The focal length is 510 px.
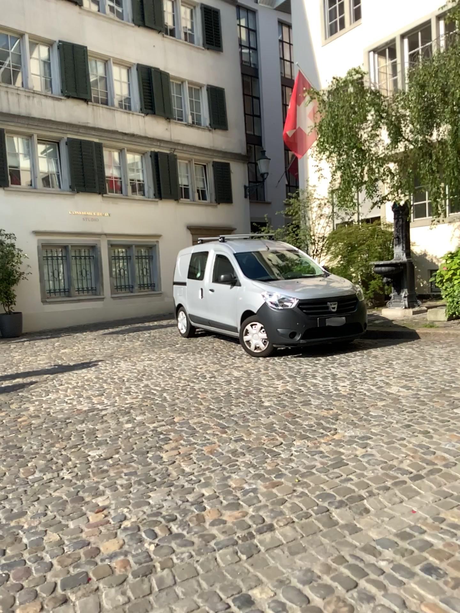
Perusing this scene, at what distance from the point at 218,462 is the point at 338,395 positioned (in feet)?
5.47

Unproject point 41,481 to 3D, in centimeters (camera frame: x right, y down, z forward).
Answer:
(-126, 117, 338)

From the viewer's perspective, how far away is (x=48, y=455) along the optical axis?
384cm

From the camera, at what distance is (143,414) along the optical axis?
15.5ft

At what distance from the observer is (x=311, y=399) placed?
4.66 m

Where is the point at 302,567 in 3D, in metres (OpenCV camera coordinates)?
(0.32, 1.17, 2.27)

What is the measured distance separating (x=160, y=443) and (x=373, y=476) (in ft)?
5.42

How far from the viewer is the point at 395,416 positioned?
400 centimetres

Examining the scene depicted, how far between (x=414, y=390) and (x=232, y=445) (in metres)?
1.89

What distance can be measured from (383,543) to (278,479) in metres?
0.86

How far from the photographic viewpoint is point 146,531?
2658 millimetres

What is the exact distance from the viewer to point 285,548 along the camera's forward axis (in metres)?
2.42

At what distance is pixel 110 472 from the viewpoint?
11.3 ft

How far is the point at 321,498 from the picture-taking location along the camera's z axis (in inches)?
112

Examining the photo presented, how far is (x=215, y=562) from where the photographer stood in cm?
237

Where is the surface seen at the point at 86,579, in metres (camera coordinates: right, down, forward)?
(-0.65, 1.24, 2.30)
